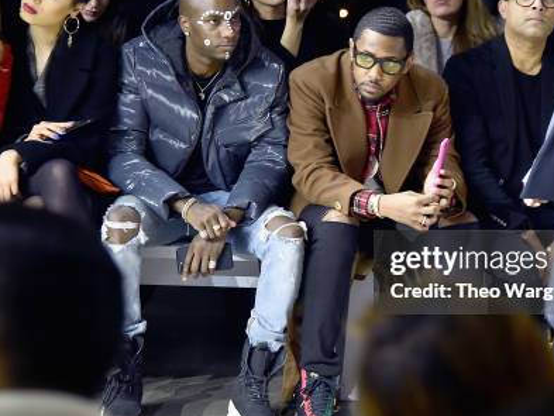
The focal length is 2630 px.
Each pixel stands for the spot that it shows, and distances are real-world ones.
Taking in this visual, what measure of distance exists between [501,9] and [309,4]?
0.65 metres

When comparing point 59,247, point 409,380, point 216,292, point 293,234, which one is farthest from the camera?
point 216,292

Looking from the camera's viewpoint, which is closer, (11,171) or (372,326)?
(372,326)

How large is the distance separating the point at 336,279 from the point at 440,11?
1.61m

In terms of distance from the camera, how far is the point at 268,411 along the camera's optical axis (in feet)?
23.8

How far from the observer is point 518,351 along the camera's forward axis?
8.24ft

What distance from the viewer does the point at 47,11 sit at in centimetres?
801

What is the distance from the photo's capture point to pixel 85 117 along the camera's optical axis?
7.92m

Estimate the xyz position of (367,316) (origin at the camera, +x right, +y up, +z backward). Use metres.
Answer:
(0.09, -0.11, -2.75)

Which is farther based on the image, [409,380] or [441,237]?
[441,237]

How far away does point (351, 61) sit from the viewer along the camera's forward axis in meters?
7.80

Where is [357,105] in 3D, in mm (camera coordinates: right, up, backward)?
(238, 304, -7781)

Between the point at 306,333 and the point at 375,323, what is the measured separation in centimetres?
472

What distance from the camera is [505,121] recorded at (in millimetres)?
8118

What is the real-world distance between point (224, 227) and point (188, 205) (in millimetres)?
165

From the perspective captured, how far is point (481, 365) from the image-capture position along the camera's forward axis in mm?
2440

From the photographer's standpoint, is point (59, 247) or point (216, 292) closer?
point (59, 247)

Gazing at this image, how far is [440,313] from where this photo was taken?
7.56 m

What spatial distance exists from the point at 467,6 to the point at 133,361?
2.04 m

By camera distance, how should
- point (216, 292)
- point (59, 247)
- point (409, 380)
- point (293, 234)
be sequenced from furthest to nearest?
point (216, 292) → point (293, 234) → point (59, 247) → point (409, 380)

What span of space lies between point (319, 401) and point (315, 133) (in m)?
0.92

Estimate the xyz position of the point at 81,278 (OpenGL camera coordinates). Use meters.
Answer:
(-0.21, -0.08, -2.85)

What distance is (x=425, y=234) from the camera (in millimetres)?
7752
